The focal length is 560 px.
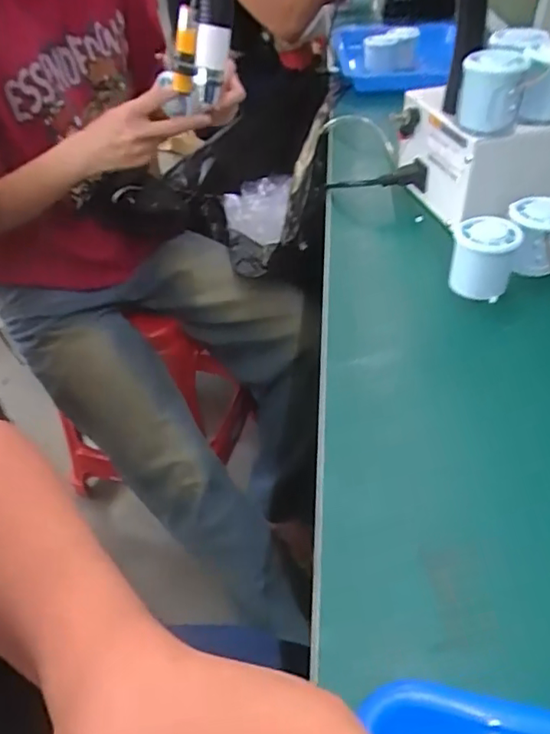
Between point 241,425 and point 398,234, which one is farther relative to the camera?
point 241,425

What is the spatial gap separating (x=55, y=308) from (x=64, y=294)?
0.027 meters

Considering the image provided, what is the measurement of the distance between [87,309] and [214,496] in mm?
363

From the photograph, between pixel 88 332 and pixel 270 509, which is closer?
pixel 88 332

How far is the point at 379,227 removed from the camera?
0.659m

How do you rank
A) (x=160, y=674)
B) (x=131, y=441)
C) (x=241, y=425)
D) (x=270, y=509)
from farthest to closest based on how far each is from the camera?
(x=241, y=425) > (x=270, y=509) > (x=131, y=441) > (x=160, y=674)

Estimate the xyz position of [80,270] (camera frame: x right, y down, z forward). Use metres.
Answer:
(-0.305, -0.151, 0.874)

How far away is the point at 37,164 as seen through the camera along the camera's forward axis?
0.686 m

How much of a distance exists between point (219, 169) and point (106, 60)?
0.378m

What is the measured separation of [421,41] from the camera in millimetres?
1035

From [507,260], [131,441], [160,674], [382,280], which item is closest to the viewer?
[160,674]

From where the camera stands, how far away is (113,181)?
876mm

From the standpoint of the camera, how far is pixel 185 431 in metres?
0.888

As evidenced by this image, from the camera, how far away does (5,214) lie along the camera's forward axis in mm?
747

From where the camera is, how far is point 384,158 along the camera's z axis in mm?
892

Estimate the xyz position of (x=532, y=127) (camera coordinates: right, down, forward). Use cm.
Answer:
(24.8, -23.0, 53.8)

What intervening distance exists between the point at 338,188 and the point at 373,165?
0.842 feet

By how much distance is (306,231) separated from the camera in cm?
84.8

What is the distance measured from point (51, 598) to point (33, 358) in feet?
2.285

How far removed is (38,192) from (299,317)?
0.422 m

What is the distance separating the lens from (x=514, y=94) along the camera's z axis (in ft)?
1.687

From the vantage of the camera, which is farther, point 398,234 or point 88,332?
point 88,332

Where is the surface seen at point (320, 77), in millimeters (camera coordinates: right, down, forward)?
(84, -533, 1031)
